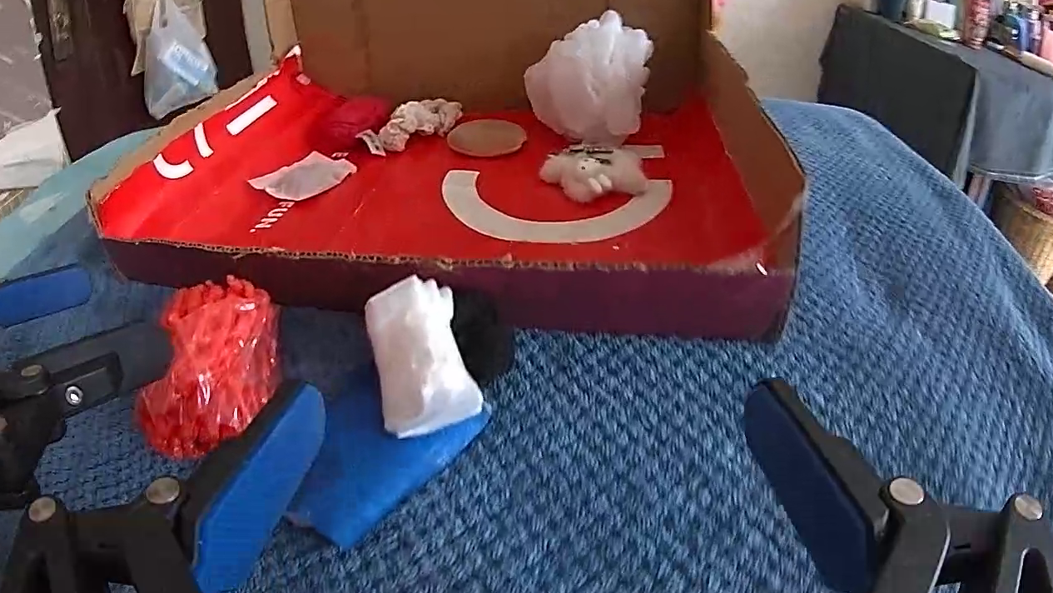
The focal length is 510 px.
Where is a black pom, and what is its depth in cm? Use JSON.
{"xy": [482, 336], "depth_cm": 17.2}
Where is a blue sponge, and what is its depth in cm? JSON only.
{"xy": [362, 472], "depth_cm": 13.8}
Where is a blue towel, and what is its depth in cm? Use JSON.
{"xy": [607, 570], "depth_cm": 11.8}
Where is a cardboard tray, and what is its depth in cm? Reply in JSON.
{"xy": [440, 25], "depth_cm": 38.6}
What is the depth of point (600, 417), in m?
0.165
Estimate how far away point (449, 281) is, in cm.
17.7
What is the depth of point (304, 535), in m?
0.126
